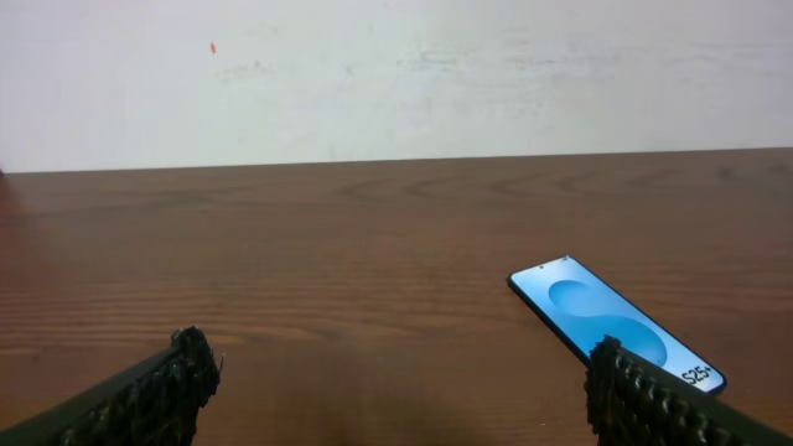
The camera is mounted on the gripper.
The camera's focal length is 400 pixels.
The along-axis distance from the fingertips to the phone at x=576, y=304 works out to 20.0 cm.
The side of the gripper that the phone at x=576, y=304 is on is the right.
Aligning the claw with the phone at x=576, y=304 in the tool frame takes 14.7 cm right and 13.5 cm down.
